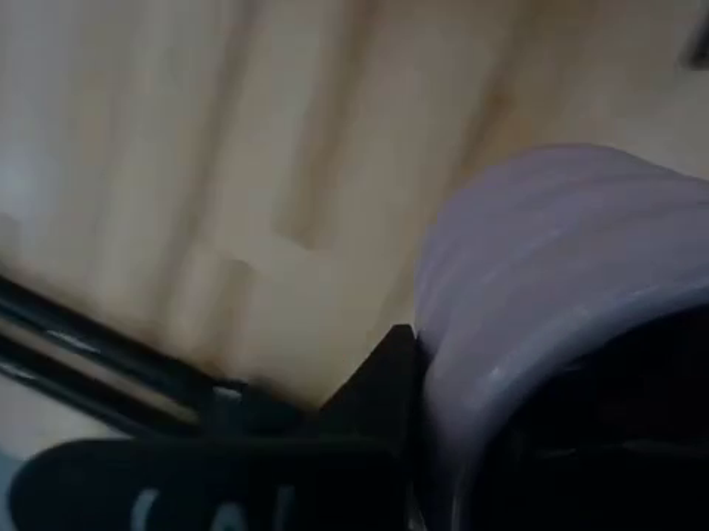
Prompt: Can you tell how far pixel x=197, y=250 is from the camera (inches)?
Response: 13 inches

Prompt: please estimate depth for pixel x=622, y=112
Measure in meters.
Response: 0.24 meters

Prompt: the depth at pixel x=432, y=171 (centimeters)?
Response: 27 centimeters

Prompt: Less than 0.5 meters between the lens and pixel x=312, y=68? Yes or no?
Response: Yes

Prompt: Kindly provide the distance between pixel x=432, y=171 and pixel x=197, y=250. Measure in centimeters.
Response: 17 centimeters

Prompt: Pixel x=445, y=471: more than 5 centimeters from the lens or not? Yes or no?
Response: Yes

